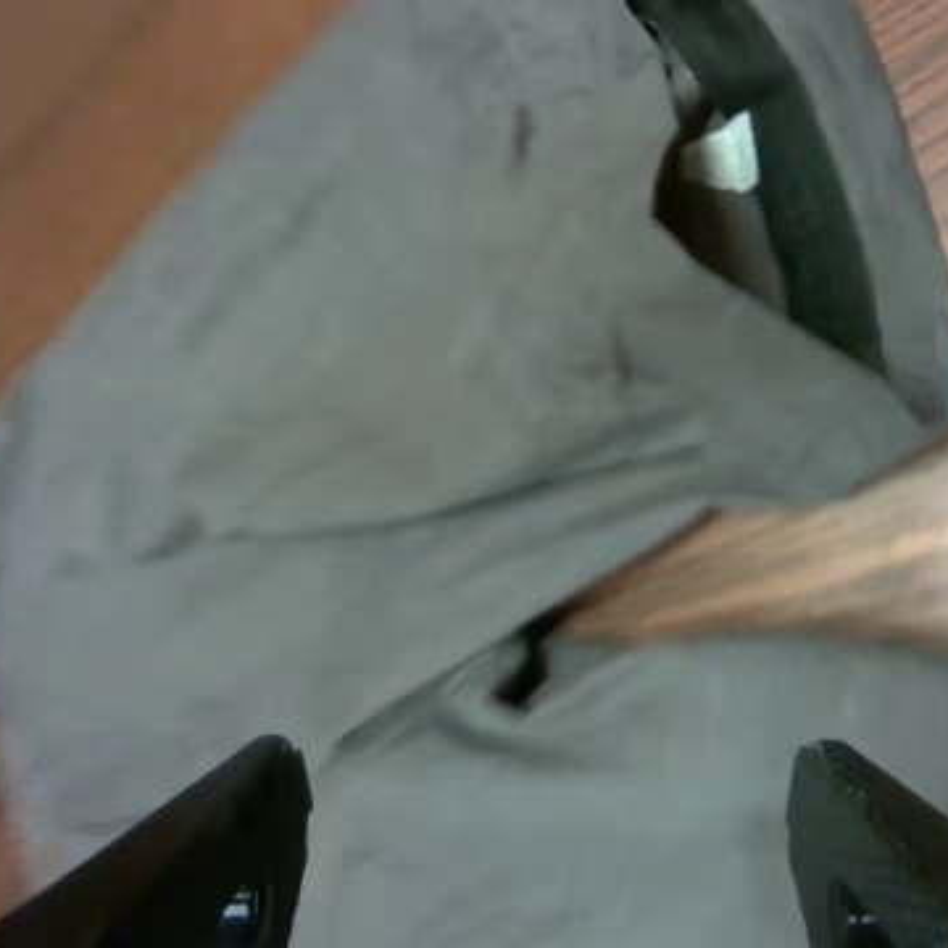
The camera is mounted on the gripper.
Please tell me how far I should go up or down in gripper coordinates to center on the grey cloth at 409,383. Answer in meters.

down: 0.036

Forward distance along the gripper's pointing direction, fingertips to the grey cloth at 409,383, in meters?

0.245

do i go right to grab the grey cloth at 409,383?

no

